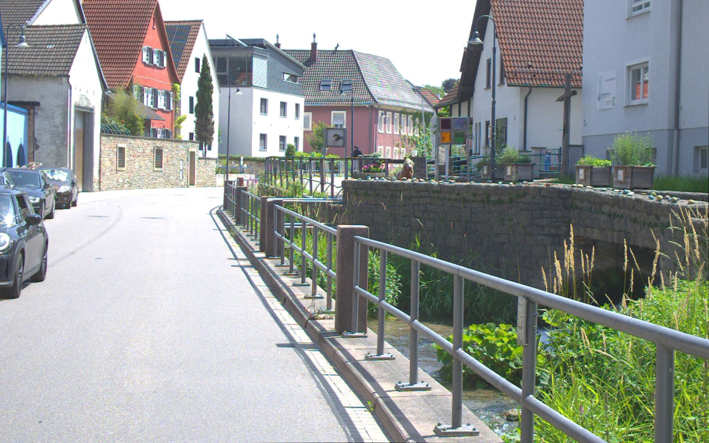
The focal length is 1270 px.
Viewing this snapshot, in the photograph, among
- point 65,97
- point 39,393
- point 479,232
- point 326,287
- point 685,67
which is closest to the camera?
point 39,393

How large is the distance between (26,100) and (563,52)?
82.5 feet

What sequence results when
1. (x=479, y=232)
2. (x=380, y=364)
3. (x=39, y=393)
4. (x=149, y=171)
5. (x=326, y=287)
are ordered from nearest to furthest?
(x=39, y=393), (x=380, y=364), (x=326, y=287), (x=479, y=232), (x=149, y=171)

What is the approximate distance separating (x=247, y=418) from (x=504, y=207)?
12.4m

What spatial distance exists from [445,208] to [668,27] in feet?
57.1

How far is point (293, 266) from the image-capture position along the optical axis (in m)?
21.7

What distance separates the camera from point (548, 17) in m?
52.0

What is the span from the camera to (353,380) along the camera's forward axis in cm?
1077

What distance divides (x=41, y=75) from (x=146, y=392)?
51.7 m

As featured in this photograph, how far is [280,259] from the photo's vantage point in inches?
919

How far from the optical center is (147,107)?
2794 inches

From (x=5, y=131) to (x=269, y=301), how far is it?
116ft

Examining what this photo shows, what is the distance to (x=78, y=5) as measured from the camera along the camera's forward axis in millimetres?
66940

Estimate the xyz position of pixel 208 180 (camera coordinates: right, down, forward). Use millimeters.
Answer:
(-9037, -2258, 79488)

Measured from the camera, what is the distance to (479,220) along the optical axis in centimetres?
2094

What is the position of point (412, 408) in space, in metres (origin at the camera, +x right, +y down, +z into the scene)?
(0.42, 1.32, 8.76)

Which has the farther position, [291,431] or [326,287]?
[326,287]

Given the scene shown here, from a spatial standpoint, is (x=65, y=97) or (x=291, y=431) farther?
(x=65, y=97)

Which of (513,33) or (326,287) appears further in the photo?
(513,33)

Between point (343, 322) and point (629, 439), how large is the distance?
26.5 ft

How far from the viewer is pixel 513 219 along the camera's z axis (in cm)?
2023

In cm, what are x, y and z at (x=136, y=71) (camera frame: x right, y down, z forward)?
(-1283, -860, 7535)

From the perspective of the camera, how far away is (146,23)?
7792cm
